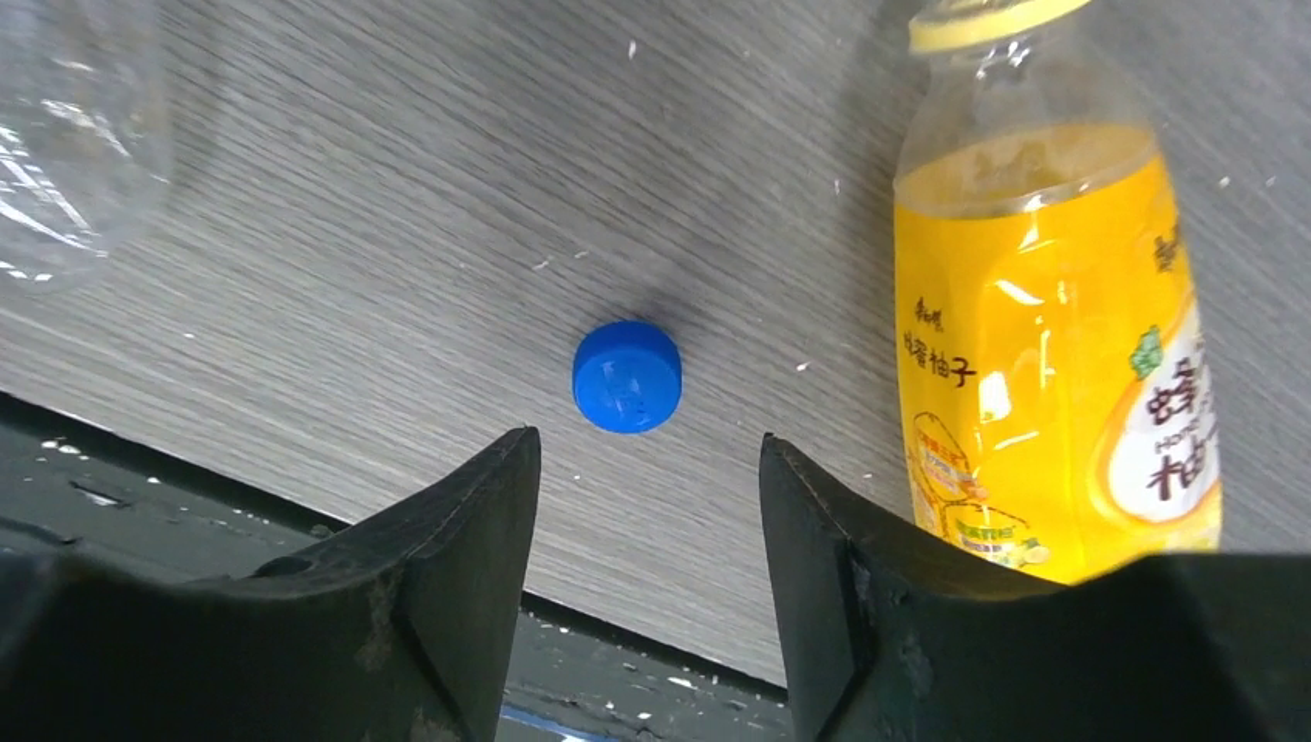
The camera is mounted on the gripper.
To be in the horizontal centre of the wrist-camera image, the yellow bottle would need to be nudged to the left.
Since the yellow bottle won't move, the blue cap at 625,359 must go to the right in the image to meet it.
